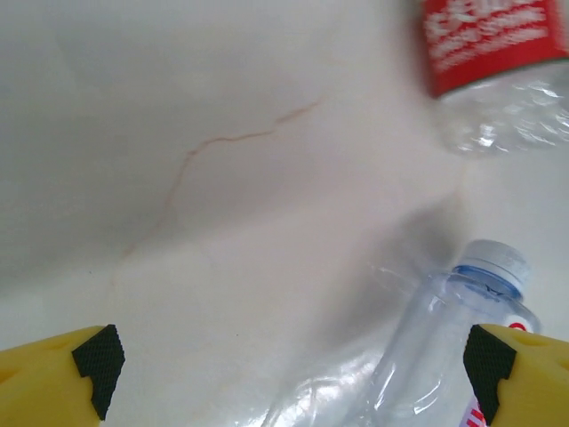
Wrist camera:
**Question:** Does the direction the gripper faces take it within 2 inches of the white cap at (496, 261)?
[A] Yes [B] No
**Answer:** [B]

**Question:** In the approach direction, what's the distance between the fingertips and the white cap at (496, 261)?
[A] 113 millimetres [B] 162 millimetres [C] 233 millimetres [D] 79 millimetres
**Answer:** [D]

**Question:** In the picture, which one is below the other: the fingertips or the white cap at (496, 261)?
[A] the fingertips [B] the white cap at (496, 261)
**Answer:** [A]

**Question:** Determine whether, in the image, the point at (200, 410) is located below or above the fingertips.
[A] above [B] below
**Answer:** [B]

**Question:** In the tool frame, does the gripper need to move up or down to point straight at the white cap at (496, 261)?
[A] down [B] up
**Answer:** [A]

